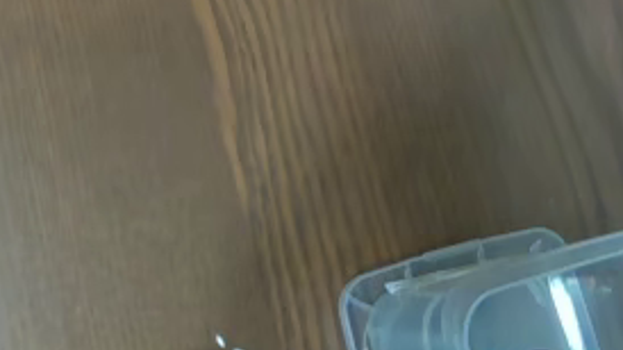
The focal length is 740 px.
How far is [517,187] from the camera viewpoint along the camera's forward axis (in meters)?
0.457

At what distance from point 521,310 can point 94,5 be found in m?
0.287

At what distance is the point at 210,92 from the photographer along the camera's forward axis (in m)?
0.395

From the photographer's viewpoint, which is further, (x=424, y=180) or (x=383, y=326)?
(x=424, y=180)

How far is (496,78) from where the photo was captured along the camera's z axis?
46.3cm

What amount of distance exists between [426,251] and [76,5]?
0.765ft

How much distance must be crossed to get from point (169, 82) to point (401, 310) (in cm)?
16.6

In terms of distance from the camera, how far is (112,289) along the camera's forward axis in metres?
0.361

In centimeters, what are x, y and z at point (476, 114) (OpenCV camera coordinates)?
(9.3, -3.6, 45.4)

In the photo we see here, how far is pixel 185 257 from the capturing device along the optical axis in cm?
37.8

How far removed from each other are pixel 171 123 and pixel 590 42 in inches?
10.68

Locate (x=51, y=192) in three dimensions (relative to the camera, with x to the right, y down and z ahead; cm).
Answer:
(-13.1, 0.9, 35.6)

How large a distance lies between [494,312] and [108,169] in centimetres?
22.5

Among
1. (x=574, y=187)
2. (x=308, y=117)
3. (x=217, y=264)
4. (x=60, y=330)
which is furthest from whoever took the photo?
(x=574, y=187)

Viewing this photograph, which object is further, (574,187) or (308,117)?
(574,187)

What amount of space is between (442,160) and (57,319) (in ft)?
0.755

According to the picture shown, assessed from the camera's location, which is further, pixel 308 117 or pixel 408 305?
pixel 308 117

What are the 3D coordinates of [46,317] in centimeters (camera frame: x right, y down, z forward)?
(-12.9, 7.0, 34.8)

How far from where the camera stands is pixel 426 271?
0.425 meters

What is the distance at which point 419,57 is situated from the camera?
1.462 ft

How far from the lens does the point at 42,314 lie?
347 millimetres

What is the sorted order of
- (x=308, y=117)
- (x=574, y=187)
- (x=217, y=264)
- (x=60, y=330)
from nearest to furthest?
(x=60, y=330), (x=217, y=264), (x=308, y=117), (x=574, y=187)

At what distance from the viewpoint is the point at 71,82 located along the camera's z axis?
367 mm
